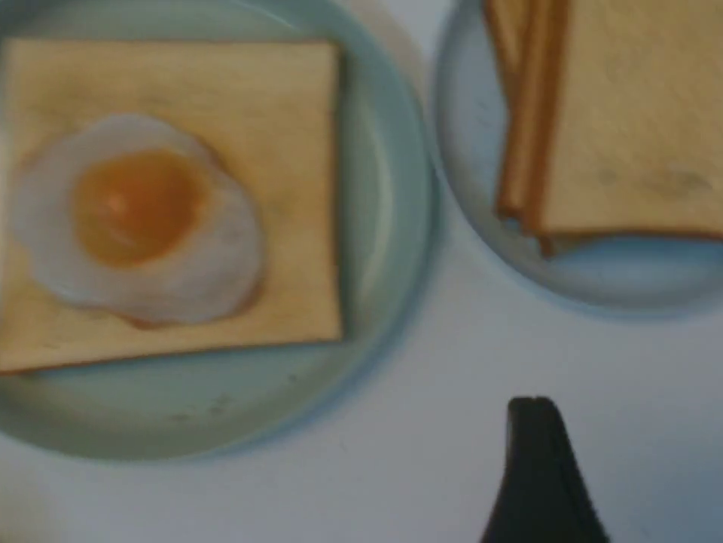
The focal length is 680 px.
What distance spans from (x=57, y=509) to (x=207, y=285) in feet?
0.33

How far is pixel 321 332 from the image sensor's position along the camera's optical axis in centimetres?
25.5

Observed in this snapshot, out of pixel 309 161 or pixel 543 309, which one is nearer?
pixel 309 161

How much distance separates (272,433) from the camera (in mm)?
269

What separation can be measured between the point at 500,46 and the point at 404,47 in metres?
0.04

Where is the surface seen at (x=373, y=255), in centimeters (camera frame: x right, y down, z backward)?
(0.5, -0.7, -27.6)

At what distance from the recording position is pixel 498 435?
0.28m

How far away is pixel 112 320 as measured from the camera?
244 millimetres

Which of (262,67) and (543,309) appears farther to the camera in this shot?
(543,309)

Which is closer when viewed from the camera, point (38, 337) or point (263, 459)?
point (38, 337)

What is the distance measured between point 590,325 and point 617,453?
0.187ft

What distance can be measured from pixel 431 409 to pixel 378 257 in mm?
67

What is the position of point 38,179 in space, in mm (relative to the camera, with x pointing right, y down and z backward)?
(-109, -31, -240)

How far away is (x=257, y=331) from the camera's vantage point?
0.825ft

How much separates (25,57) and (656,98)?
0.23 metres

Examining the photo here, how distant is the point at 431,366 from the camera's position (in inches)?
11.08

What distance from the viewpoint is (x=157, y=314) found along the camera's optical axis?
0.24 m

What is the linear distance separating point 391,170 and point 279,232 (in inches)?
2.15

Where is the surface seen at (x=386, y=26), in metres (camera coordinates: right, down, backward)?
(0.011, -0.103, -0.289)

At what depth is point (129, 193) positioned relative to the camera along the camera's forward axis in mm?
240

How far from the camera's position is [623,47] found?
0.27m
